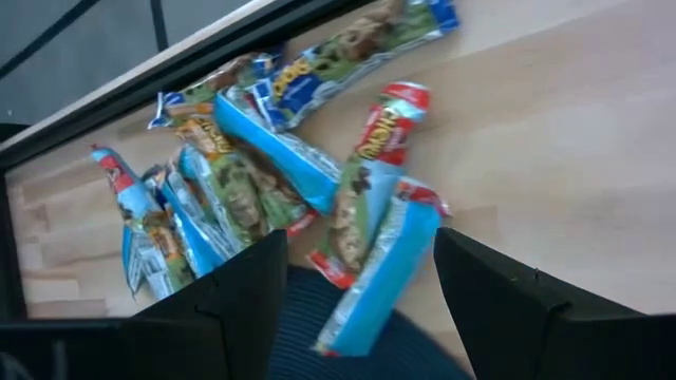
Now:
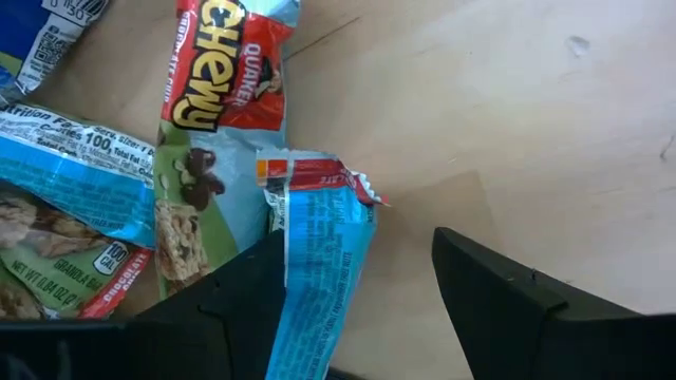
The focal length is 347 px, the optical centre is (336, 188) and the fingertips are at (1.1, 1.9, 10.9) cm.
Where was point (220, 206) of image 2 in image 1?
[367, 195]
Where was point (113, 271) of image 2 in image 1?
[298, 218]
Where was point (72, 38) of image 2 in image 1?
[316, 108]
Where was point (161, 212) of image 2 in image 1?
[339, 192]
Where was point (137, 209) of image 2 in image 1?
[323, 190]
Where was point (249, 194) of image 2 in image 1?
[381, 192]
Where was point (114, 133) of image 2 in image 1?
[323, 153]
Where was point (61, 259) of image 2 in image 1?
[282, 204]
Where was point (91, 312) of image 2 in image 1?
[287, 232]
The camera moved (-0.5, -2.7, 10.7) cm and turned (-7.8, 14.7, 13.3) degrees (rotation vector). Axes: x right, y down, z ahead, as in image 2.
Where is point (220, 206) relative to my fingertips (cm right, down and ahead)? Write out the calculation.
In image 1: (367, 195)
Lens distortion: small
With the camera's turn undone = (367, 195) rotated by (7.8, -14.7, -13.3) degrees = (273, 151)
Shift in y = 151 - 206 = -55 px
Pixels from centre = 151 - 188 = -37 px
Depth = (focal length × move down - pixels from centre × move ahead) / shift = (347 × (-2.7) - (-37) × 10.7) / (-55) = (-936.9 - (-395.9)) / (-55) = -541 / (-55) = 9.8 cm
Right of the camera = (x - centre x) × depth / focal length = (220 - 336) × 9.8 / 347 = -3.3 cm
Down from the camera = (y - centre y) × depth / focal length = (206 - 188) × 9.8 / 347 = 0.5 cm
From the fingertips = (right, down, depth) - fingertips = (-3.3, 0.5, 9.8) - (1.1, 1.9, 10.9) = (-4.4, -1.4, -1.1) cm
Between the fingers? maybe
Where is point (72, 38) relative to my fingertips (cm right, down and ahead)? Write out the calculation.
In image 1: (316, 108)
Lens distortion: small
With the camera's turn undone = (316, 108) rotated by (7.8, -14.7, -13.3) degrees = (195, 69)
Shift in x = 195 - 72 = 123 px
Pixels from centre = 195 - 336 = -141 px
Depth = (focal length × move right - pixels from centre × move ahead) / shift = (347 × (-0.5) - (-141) × 10.7) / 123 = (-173.5 - (-1508.7)) / 123 = 1335.2 / 123 = 10.9 cm
Right of the camera = (x - centre x) × depth / focal length = (72 - 336) × 10.9 / 347 = -8.3 cm
Down from the camera = (y - centre y) × depth / focal length = (38 - 188) × 10.9 / 347 = -4.7 cm
From the fingertips = (right, down, depth) - fingertips = (-8.3, -4.7, 10.9) - (1.1, 1.9, 10.9) = (-9.4, -6.6, 0.0) cm
Between the fingers? no
